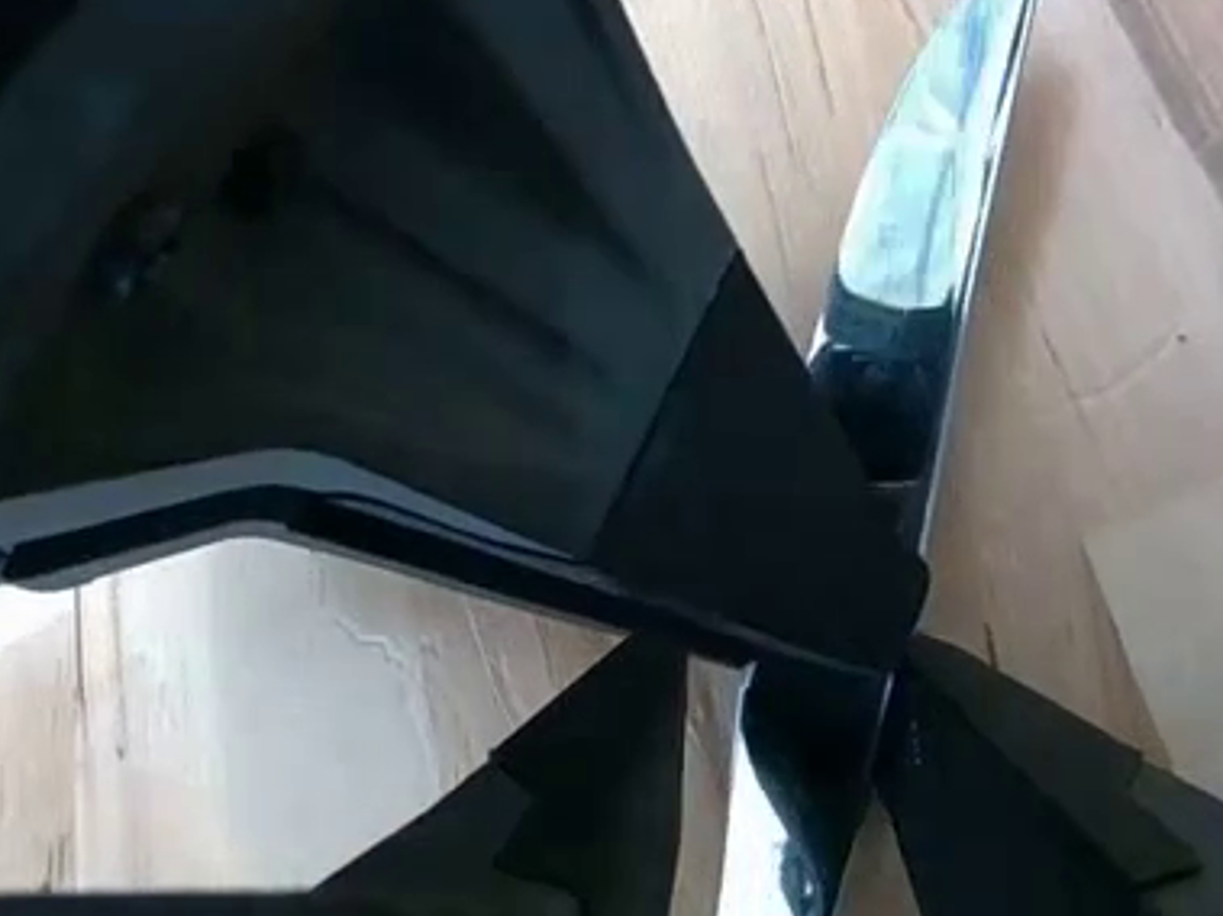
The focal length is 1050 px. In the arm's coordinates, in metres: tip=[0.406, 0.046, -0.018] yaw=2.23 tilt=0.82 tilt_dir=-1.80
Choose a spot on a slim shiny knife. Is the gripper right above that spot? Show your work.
Slim shiny knife: at (885, 343)
Where the gripper would land: (799, 677)
Gap right in the image: about 0.012 m
Gap up in the image: about 0.034 m
Image right, in the arm's axes = (cos(yaw), sin(yaw)) = (cos(2.23), sin(2.23)) = (-0.612, 0.790)
Image up, in the arm's axes = (-sin(yaw), cos(yaw)) = (-0.790, -0.612)
Move = gap right * image right + gap up * image up = 0.012 * (-0.612, 0.790) + 0.034 * (-0.790, -0.612) = (-0.034, -0.011) m
New position = tip + move = (0.406, 0.046) + (-0.034, -0.011) = (0.372, 0.035) m
Distance to move = sqrt((-0.034)^2 + (-0.011)^2) = 0.036 m
Lined up (within 0.02 m)? 0.036 >= 0.02, so no
